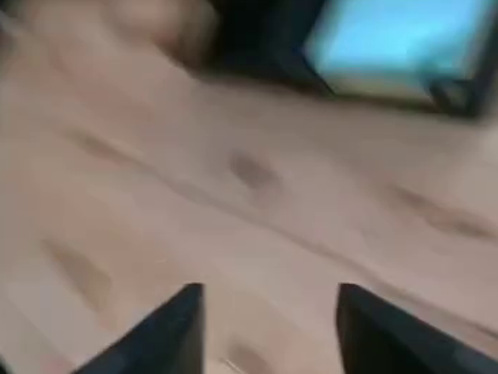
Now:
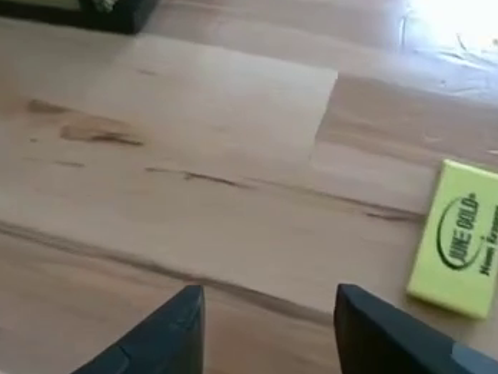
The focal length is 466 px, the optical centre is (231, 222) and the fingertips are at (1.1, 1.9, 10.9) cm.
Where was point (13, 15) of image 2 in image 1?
[377, 104]
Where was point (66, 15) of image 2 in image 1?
[415, 105]
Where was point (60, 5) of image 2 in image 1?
[410, 97]
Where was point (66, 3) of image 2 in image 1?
[416, 97]
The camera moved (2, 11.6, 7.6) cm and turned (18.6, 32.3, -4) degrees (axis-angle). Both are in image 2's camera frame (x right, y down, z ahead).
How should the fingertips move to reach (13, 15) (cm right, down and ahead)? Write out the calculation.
In image 1: (377, 104)
Lens distortion: small
Corrected for the turn = (377, 104) rotated by (-18.6, -32.3, 4) degrees = (107, 263)
Shift in y = 263 - 15 = 248 px
Pixels from centre = 263 - 222 = 41 px
Depth = (focal length * move down - pixels from centre * move ahead) / shift = (466 * 11.6 - 41 * 7.6) / 248 = (5405.6 - 311.6) / 248 = 5094 / 248 = 20.5 cm
Right of the camera ~ -9.7 cm
Down from the camera ~ -9.3 cm
From the fingertips = (right, down, depth) - fingertips = (-9.7, -9.3, 20.5) - (1.1, 1.9, 10.9) = (-10.8, -11.2, 9.6) cm
Between the fingers? no
